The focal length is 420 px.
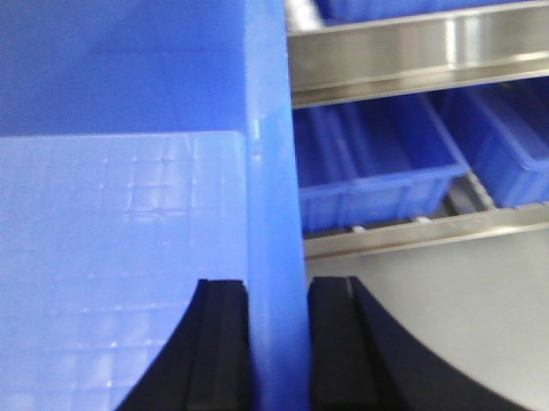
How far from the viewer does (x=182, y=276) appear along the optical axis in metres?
0.274

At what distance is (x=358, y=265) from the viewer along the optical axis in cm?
117.5

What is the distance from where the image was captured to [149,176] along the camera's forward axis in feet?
0.994

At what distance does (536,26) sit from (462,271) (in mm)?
789

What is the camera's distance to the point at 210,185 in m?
0.303

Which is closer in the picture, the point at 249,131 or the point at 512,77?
the point at 249,131

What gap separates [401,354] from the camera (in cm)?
7.8

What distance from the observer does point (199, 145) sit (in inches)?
12.42

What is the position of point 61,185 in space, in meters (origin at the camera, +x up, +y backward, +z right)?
(0.006, -0.301, -0.148)

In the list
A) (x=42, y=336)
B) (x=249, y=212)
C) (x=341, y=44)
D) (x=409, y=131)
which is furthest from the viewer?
(x=409, y=131)

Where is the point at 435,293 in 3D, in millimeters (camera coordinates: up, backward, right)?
(-258, -1105, 419)

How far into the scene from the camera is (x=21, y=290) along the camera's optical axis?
0.896 ft

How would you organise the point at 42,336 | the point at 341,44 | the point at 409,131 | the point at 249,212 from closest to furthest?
the point at 249,212, the point at 42,336, the point at 341,44, the point at 409,131

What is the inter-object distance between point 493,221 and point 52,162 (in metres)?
1.025

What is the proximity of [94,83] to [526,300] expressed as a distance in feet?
3.817

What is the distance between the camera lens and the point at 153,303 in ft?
0.878

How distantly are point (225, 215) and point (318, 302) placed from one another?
0.197 metres

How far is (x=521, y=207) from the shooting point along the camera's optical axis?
1.004 m

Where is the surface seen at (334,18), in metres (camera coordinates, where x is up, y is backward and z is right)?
(0.194, -0.472, 0.069)

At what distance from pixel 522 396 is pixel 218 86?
116.0 cm

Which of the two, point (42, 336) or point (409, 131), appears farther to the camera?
point (409, 131)

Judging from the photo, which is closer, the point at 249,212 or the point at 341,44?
the point at 249,212

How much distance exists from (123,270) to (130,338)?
0.140 feet
